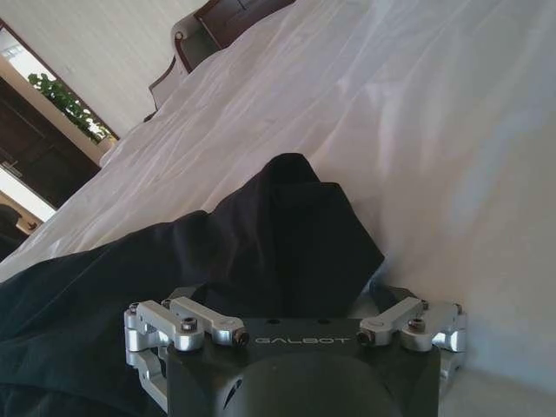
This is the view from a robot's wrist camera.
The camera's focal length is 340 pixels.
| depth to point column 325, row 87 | 0.414m |
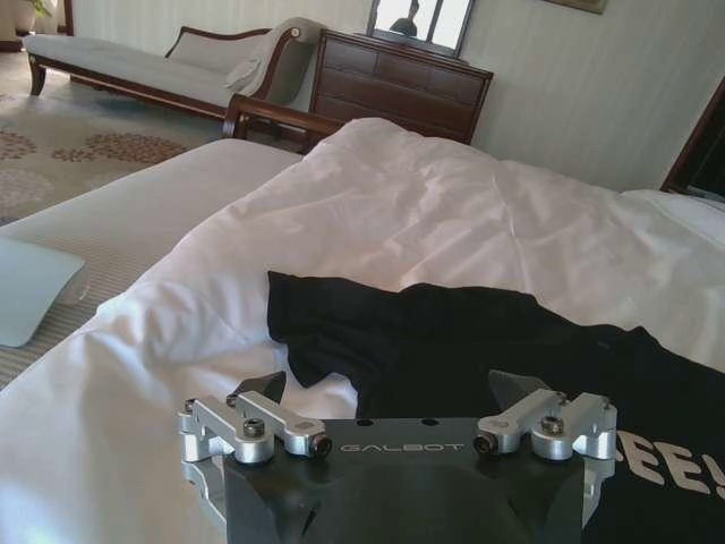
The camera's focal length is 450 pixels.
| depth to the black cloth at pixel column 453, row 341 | 0.493m |
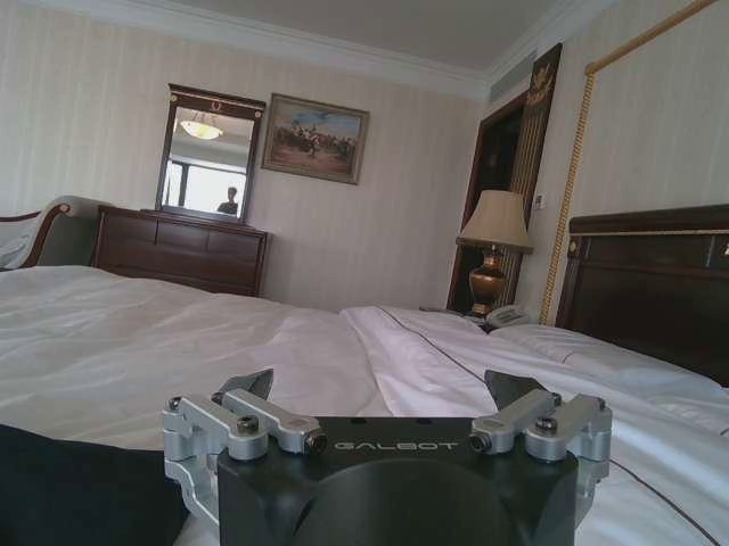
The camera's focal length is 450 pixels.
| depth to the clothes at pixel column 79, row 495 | 0.375m |
